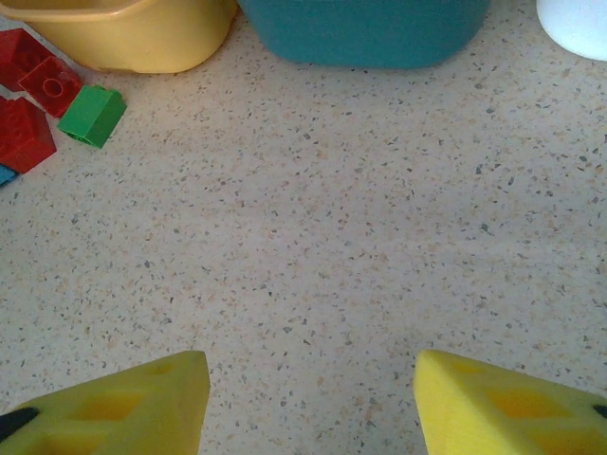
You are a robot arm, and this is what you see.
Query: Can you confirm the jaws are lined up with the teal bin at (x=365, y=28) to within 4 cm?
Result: no
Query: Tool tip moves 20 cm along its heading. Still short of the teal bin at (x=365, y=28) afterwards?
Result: no
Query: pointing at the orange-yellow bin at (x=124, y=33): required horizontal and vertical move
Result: 11.1 cm left; 8.1 cm up
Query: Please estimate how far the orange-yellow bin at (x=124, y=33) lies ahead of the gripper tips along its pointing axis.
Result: 18.3 cm
